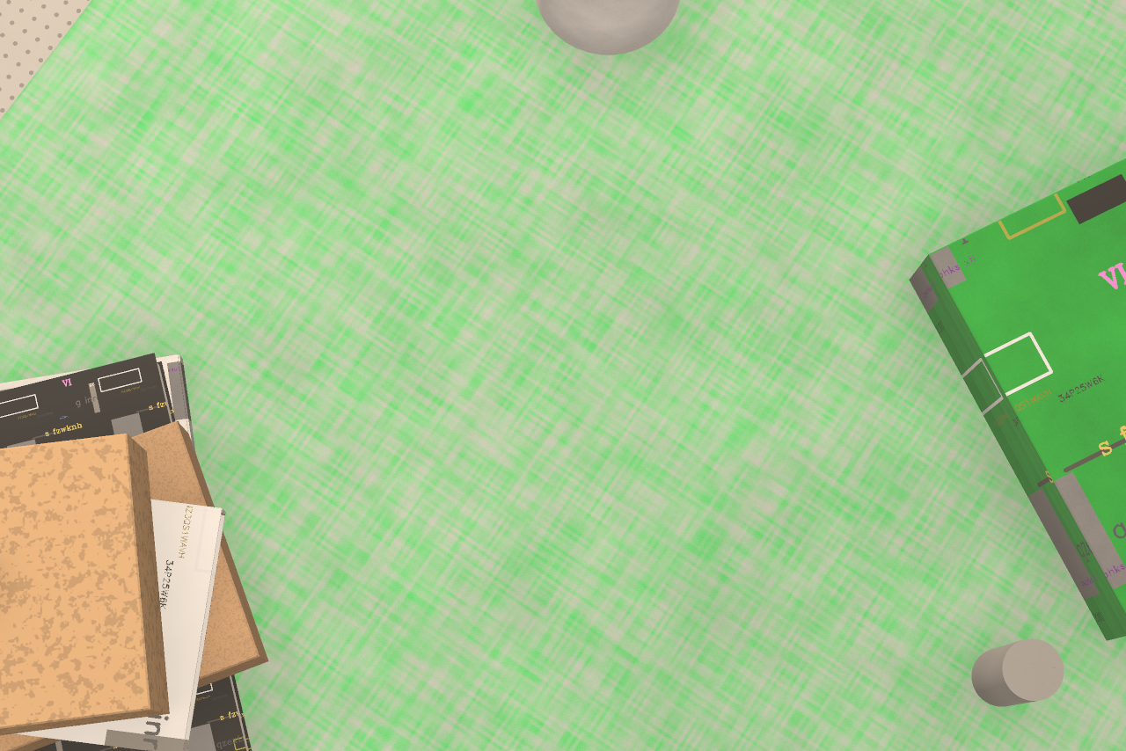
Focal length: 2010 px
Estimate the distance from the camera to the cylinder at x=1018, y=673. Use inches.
Around 38.0 in
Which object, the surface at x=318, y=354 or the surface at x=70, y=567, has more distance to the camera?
The surface at x=318, y=354
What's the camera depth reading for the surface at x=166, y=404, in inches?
Around 40.6 in
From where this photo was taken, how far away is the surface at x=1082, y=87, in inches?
Around 43.2 in
